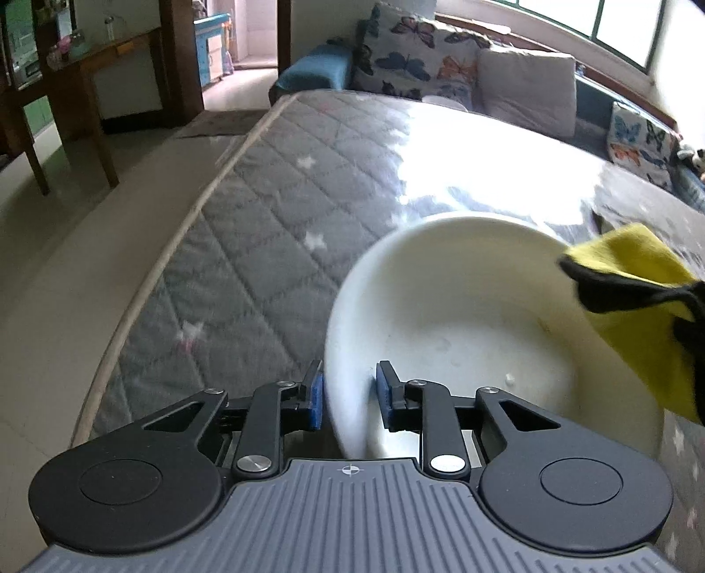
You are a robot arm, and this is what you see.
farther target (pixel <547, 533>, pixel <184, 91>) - Pixel <184, 91>
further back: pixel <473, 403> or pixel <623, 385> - Pixel <623, 385>
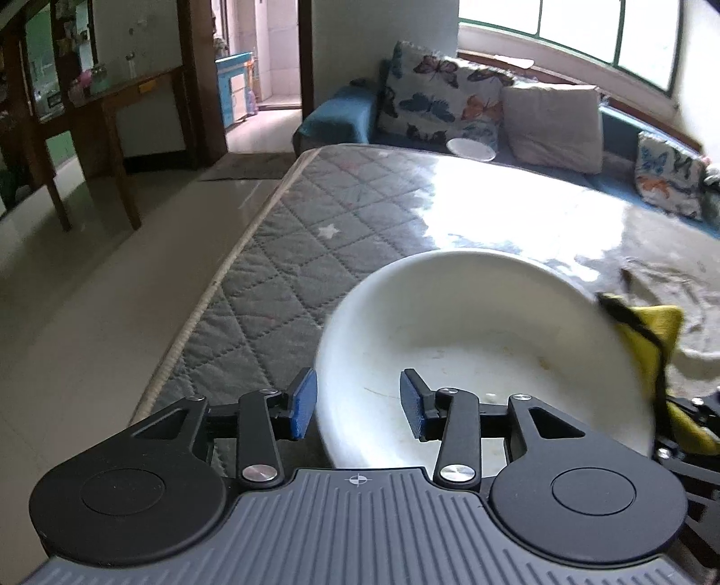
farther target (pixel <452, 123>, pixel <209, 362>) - Pixel <452, 123>
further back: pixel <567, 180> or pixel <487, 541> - Pixel <567, 180>
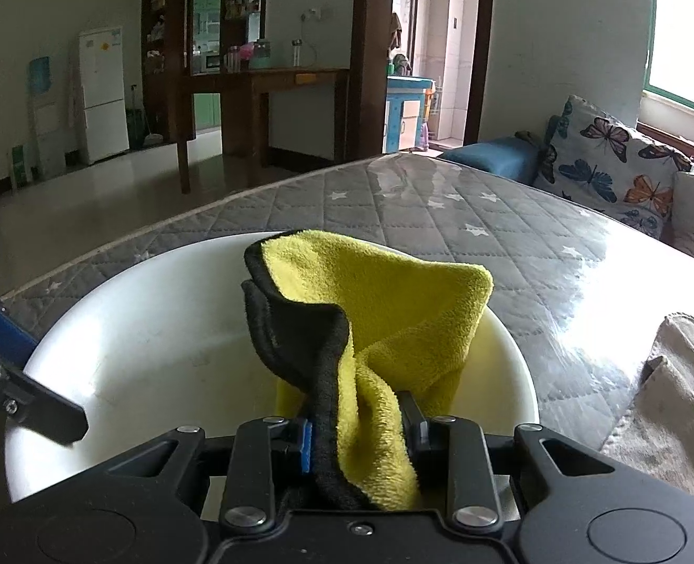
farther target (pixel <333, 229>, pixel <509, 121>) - Pixel <509, 121>
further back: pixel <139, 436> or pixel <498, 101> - Pixel <498, 101>
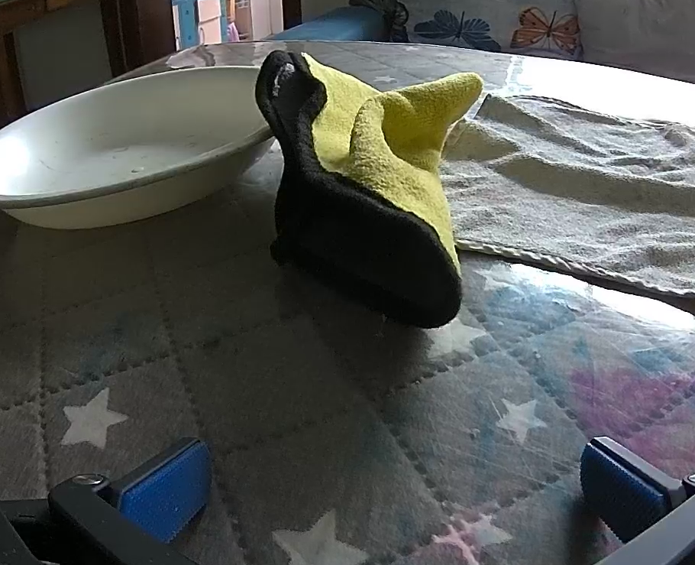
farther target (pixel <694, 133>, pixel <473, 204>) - Pixel <694, 133>
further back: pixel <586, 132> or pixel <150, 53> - Pixel <150, 53>
